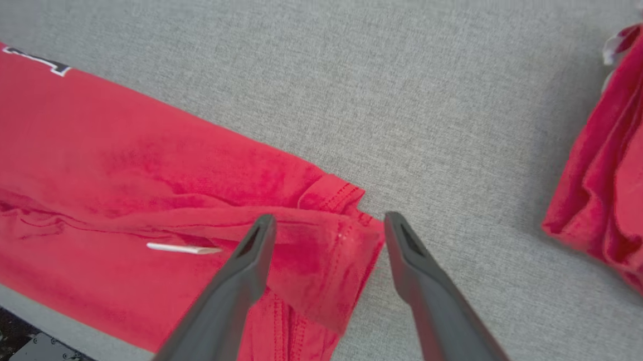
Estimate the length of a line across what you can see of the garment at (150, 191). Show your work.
True size ≈ 15.0 cm
Opposite edges: (92, 326), (184, 112)
Size in the image = √((184 − 92)² + (326 − 112)²) = 233 px
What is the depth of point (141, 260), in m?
0.167
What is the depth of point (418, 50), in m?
0.170
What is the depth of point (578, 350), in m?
0.145
